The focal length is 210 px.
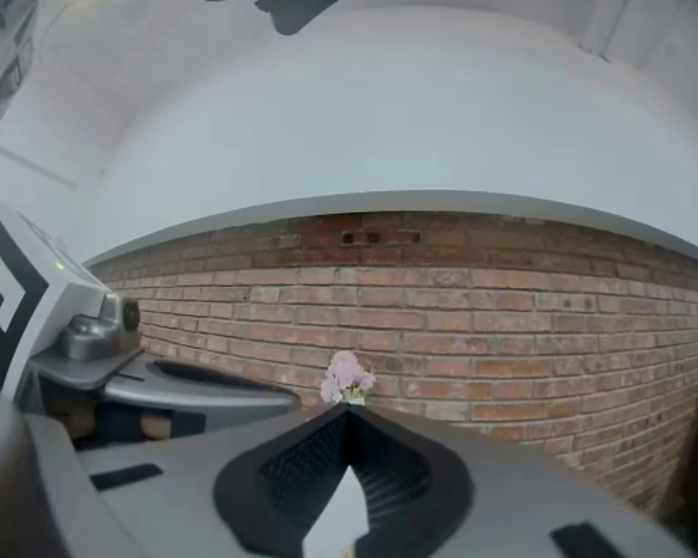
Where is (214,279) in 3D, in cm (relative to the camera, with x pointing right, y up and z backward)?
(-47.9, 0.8, -69.7)

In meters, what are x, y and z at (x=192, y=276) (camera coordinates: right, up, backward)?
(-0.611, 0.023, -0.735)

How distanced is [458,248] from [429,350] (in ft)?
0.919

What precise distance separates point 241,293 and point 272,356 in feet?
0.760

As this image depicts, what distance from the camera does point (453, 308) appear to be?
492mm

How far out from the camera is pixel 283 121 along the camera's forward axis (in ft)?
1.840

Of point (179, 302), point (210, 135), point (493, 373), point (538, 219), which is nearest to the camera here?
point (493, 373)

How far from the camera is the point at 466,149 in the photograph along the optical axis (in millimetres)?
435

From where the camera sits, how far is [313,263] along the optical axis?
0.613 meters

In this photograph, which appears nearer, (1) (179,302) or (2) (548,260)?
(2) (548,260)

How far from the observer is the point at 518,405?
1.271 feet

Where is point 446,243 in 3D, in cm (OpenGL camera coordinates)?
(26.0, 9.8, -53.6)

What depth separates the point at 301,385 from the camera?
535 millimetres

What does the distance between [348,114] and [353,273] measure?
445 millimetres

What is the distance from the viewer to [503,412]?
1.291ft

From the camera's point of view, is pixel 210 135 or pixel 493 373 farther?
pixel 210 135

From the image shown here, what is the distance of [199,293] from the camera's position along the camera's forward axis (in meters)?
0.704

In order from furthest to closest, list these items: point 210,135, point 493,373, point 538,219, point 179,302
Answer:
point 179,302, point 210,135, point 538,219, point 493,373

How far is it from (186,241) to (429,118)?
3.207ft

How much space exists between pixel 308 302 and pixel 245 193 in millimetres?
352

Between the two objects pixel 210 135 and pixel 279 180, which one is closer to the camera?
pixel 279 180

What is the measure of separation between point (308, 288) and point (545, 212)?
2.202 ft

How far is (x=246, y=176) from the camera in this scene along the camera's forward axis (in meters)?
0.552
